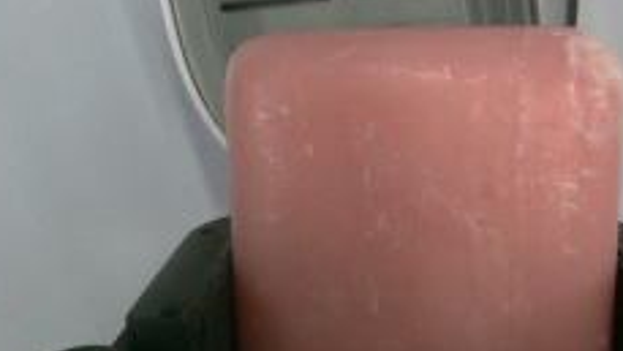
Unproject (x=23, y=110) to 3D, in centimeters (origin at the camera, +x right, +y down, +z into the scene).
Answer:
(-8.4, -1.9, 18.4)

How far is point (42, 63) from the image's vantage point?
0.184m

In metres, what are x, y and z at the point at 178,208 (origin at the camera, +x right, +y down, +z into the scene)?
(-0.039, 0.010, 0.181)

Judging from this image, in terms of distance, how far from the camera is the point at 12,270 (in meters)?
0.184

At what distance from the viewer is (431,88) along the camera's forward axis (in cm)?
6.6

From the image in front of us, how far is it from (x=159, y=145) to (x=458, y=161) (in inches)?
5.16

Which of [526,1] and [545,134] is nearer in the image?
[545,134]

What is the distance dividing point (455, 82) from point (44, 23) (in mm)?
155

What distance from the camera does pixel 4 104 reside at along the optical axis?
18.5 cm

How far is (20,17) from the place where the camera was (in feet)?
0.608

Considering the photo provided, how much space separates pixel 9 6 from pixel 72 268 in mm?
78

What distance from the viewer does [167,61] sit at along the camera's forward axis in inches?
7.16

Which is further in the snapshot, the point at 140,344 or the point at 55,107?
the point at 55,107

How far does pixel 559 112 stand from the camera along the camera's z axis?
64 millimetres

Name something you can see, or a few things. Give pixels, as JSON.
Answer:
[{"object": "pink soap bar", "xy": [423, 284]}]

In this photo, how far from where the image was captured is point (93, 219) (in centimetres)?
18.3

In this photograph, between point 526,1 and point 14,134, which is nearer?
point 526,1
